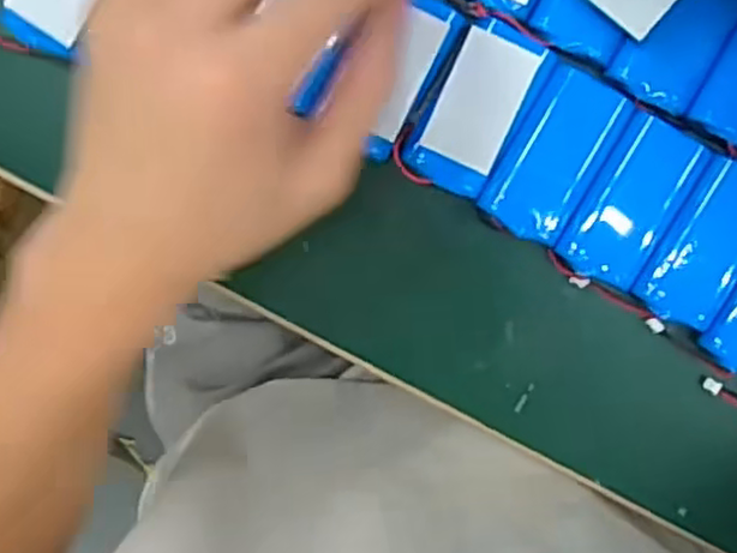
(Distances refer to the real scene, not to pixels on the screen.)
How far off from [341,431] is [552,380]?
0.109 meters

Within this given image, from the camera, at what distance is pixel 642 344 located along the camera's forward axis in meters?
0.343

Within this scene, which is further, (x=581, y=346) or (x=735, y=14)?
(x=581, y=346)

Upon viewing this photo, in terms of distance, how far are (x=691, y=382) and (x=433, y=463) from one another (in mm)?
121

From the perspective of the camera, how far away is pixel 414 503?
1.139ft

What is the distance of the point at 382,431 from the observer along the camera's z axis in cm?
39.7

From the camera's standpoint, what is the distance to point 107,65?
0.238m

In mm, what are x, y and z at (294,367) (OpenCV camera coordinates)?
(-45, 56, 499)

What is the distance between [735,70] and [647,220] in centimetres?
6.8

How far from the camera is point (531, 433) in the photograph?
354mm

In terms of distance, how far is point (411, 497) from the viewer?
35.1cm

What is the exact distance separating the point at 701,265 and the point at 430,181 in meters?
0.117

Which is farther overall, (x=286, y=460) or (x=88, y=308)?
(x=286, y=460)

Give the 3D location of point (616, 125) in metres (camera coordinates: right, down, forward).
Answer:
(0.100, -0.061, 0.320)

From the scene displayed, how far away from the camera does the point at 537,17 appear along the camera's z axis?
0.316 m

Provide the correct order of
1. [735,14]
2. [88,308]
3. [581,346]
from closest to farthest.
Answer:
1. [88,308]
2. [735,14]
3. [581,346]

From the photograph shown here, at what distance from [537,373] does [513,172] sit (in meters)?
0.091

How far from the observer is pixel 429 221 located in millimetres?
351

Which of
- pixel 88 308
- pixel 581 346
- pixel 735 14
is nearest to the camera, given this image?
pixel 88 308

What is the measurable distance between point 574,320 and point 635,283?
1.26 inches

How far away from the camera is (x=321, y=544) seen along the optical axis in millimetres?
319

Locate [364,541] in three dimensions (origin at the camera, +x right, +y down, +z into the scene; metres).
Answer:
(-0.001, 0.105, 0.319)
